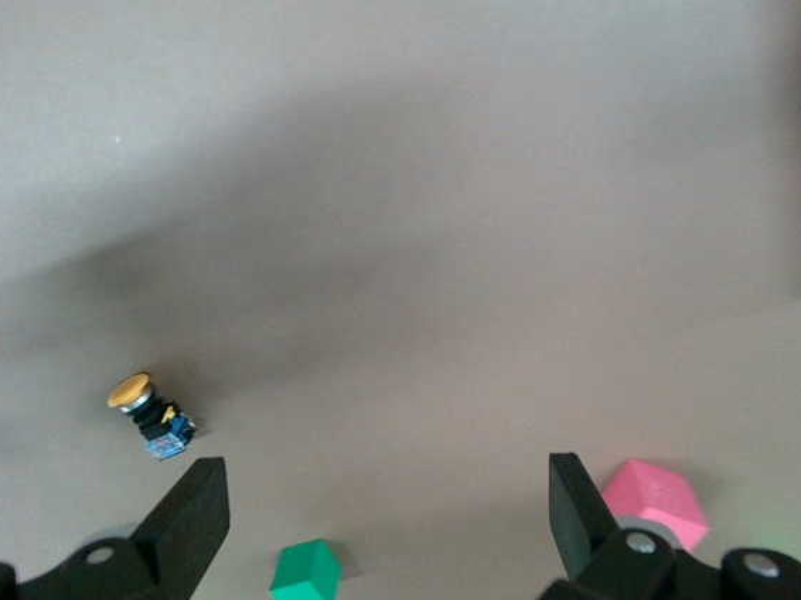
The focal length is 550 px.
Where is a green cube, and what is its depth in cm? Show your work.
Position in the image: (306, 575)
Endpoints: (276, 569), (340, 569)
Apparent span = 340 - 276 = 64 px
Physical span ≈ 6.7 cm
Depth = focal length · physical span / apparent span = 550 · 6.7 / 64 = 57.6 cm
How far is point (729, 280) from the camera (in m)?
0.433
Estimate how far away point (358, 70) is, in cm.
38.7
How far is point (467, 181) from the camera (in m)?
0.415
